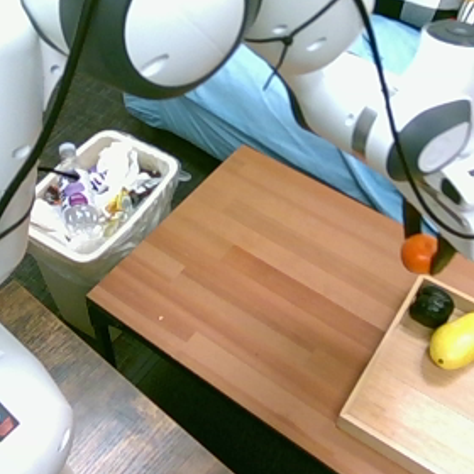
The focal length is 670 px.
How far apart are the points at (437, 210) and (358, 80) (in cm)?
21.7
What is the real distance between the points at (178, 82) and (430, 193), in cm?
53.0
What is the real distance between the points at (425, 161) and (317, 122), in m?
0.121
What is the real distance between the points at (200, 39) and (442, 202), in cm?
53.5
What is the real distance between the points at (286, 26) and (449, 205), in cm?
40.8
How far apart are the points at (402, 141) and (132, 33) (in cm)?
38.2
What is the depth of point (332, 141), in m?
0.719
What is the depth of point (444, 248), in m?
0.827
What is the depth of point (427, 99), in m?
0.644
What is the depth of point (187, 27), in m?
0.341
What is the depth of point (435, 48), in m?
0.660
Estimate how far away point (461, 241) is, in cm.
77.0
